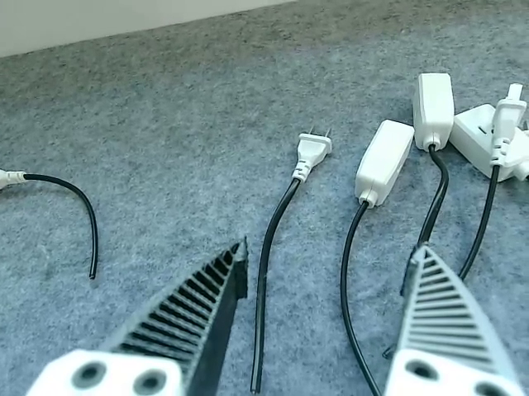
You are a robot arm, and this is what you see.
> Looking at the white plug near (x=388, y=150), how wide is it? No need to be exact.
About 2 cm across.
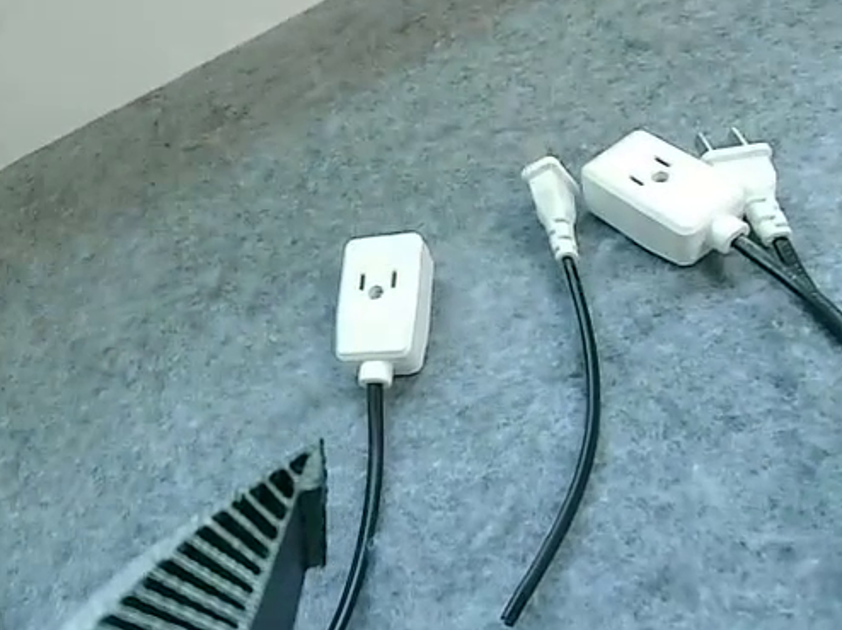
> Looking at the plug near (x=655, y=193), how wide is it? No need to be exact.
About 3 cm across.
